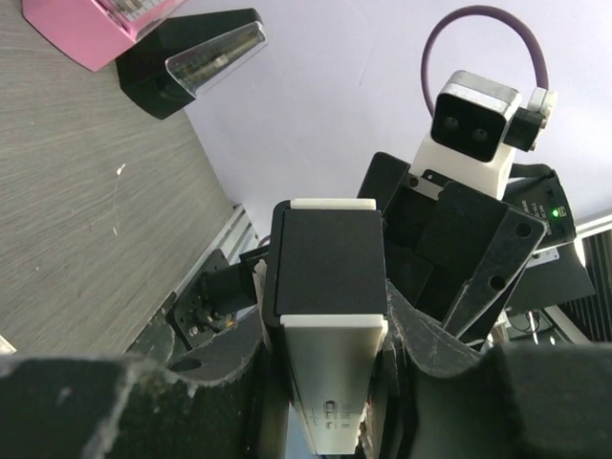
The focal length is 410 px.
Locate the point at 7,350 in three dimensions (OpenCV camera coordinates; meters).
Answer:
(-0.201, 0.082, 0.297)

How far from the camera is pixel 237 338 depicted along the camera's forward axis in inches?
3.47

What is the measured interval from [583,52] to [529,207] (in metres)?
0.62

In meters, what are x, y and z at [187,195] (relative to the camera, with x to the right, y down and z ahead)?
(-0.177, -0.052, 0.645)

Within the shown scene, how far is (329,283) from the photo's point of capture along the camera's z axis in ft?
0.26

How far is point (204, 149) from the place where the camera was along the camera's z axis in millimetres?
774

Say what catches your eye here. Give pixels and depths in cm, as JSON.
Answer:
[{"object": "remote", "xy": [326, 316], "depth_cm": 7.5}]

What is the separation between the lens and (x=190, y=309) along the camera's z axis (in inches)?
20.58

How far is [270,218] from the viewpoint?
0.87m

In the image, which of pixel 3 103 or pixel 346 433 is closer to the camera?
pixel 346 433

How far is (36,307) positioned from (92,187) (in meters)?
0.15

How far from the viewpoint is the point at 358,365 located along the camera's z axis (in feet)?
0.29

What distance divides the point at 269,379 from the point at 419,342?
3.0cm

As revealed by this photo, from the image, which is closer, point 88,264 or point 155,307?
point 88,264

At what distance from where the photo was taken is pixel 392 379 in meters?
0.07

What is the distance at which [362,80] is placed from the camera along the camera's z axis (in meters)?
0.76

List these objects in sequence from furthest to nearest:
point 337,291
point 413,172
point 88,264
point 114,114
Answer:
point 114,114, point 88,264, point 413,172, point 337,291

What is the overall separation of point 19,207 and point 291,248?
1.149ft
